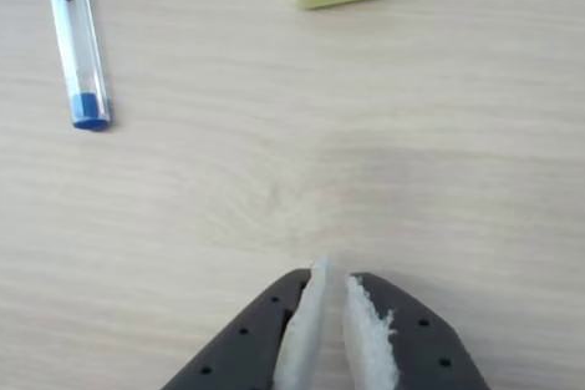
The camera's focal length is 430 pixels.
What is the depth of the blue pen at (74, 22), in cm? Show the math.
Real span ~ 1.3 cm
Opposite edges: (54, 26), (93, 19)
Span in the image = sqrt((93 - 54)**2 + (26 - 19)**2) = 40 px
Distance from the camera = focal length * real span / span in the image = 430 * 1.3 / 40 = 14.0 cm
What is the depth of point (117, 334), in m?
0.137
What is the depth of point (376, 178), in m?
0.132
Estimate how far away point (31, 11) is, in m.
0.143
